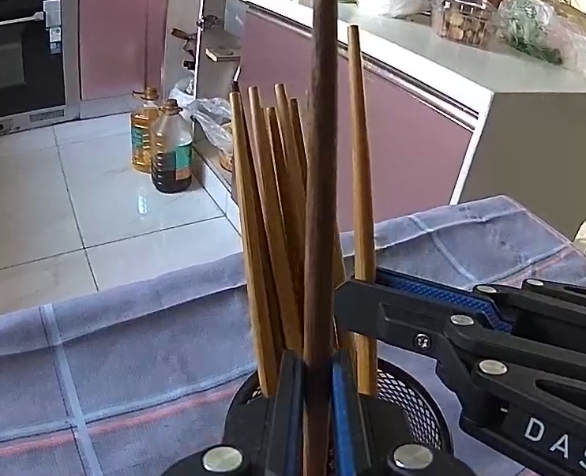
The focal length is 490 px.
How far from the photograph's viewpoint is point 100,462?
0.24 metres

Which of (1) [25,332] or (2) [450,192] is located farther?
(2) [450,192]

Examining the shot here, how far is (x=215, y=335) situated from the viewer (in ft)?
1.08

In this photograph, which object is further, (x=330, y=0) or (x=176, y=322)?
(x=176, y=322)

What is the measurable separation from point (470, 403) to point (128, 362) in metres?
0.25

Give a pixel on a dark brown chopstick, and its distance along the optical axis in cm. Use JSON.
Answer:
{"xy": [321, 203], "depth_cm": 11.0}

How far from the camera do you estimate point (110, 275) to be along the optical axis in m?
1.41

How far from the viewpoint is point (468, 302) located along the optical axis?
0.16 m

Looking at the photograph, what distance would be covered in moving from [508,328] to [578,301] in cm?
3.3

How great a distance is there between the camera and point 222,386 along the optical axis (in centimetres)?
30.0

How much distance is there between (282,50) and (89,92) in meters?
1.44

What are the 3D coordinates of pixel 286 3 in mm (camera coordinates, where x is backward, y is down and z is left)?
(-1030, -540, 19)

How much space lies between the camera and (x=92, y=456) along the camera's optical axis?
246mm

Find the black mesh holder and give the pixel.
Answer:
[415, 410]

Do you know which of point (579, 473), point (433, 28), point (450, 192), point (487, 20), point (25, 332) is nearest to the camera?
point (579, 473)

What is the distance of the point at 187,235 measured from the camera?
5.290ft

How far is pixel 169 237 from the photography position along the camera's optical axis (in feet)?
5.22

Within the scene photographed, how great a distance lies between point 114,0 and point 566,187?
1.99m

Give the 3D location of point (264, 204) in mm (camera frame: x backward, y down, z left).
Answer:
(-172, -12, 10)
